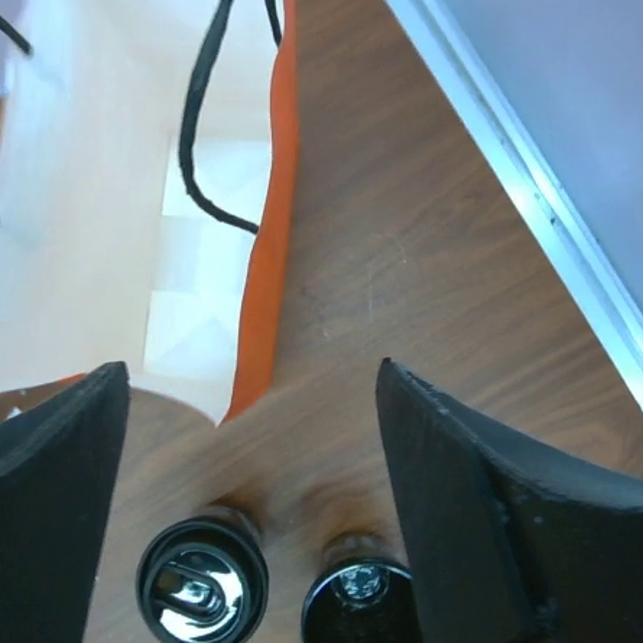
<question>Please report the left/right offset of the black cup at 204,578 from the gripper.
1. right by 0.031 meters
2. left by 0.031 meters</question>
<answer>2. left by 0.031 meters</answer>
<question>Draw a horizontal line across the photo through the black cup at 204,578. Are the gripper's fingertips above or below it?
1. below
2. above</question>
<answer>2. above</answer>
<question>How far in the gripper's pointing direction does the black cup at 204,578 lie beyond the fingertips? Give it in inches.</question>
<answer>0.6 inches</answer>
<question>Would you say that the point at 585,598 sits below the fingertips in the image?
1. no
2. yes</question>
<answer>2. yes</answer>
